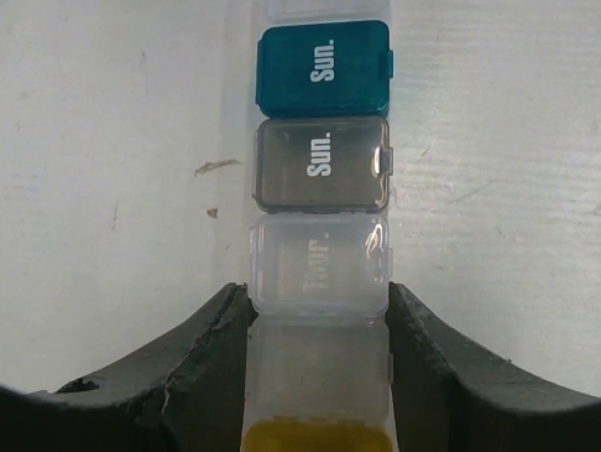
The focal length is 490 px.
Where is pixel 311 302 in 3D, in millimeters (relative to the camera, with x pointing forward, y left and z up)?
(131, -3, -21)

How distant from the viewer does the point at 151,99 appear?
178 millimetres

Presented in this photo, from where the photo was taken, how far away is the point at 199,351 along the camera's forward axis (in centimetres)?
9.2

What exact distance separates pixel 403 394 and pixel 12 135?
0.555ft

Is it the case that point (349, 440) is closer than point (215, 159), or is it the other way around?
point (349, 440)

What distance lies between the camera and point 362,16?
14.2 cm

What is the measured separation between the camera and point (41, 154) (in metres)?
0.184

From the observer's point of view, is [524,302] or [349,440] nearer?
[349,440]

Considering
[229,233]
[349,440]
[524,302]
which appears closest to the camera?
[349,440]

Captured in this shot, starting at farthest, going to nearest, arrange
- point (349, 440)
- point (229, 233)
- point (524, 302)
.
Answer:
point (229, 233), point (524, 302), point (349, 440)

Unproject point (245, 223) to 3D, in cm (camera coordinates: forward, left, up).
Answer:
(16.5, 1.8, 0.1)

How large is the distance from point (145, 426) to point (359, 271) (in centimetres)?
7.9

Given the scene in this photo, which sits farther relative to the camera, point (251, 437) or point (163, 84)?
point (163, 84)

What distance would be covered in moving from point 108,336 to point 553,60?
0.571ft

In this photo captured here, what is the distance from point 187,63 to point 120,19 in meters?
0.034

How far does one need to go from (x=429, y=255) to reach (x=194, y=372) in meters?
0.091

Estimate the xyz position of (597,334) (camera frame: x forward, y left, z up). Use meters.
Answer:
(0.139, -0.088, -0.032)

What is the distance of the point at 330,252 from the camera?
132mm

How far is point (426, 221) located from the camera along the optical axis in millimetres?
153

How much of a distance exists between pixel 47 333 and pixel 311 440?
10.6 centimetres

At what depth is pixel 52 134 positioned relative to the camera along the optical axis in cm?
18.4

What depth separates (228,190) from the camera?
0.549ft

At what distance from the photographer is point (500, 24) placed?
0.515 ft
